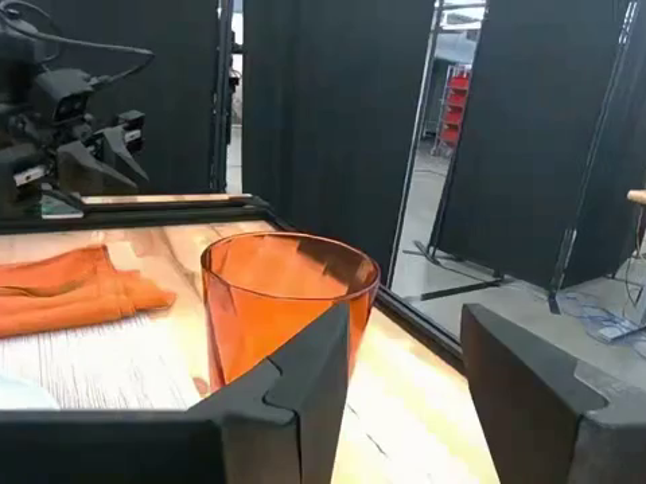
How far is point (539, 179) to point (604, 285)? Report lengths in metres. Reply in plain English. In the real scene, point (539, 179) and point (604, 285) are separated by 0.96 m, point to point.
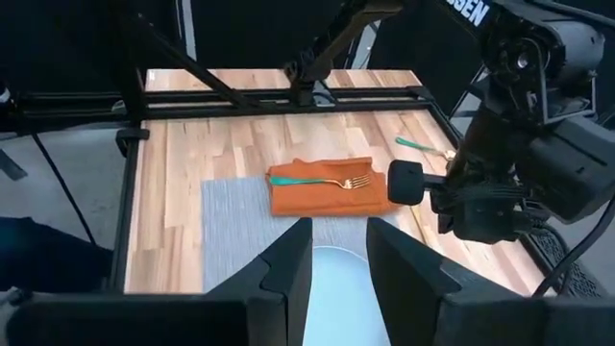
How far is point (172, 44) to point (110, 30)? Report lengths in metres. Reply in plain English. In the real scene, point (172, 44) and point (110, 30) are separated by 0.10 m, point to point.
